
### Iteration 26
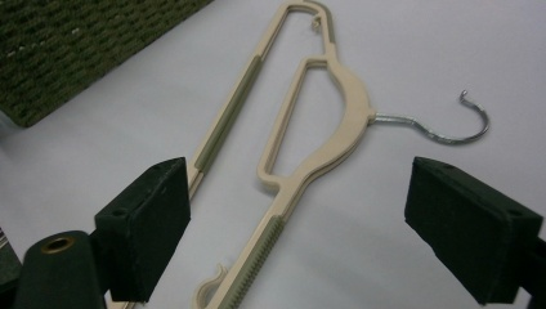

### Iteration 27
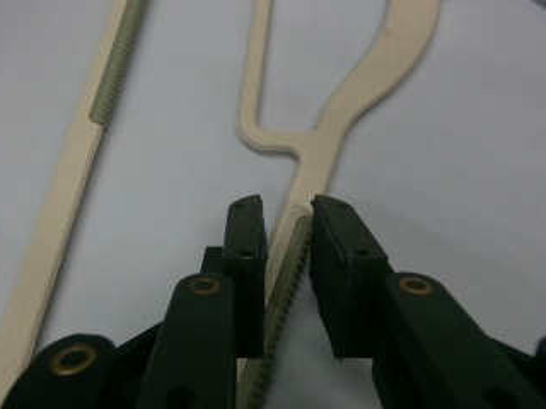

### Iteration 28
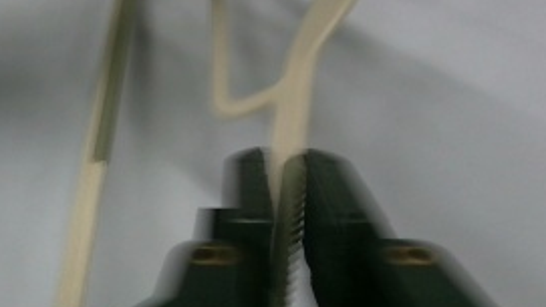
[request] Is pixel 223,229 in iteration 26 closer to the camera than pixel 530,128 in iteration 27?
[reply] No
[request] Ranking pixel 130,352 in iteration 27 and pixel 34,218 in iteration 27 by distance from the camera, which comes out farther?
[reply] Pixel 34,218 in iteration 27
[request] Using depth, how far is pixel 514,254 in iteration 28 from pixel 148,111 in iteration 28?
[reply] ~15.9 centimeters
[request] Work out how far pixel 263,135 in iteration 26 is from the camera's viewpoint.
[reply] ~23.9 centimeters
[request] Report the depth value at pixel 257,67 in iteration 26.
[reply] ~29.6 centimeters
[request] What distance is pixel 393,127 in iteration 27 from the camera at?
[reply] ~12.5 centimeters
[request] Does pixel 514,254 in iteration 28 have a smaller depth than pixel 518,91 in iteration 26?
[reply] Yes
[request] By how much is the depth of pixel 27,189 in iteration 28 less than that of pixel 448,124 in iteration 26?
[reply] 2.9 centimeters
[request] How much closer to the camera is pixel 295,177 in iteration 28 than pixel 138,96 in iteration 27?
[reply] 3.3 centimeters
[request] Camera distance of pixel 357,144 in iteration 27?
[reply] ~12.3 centimeters
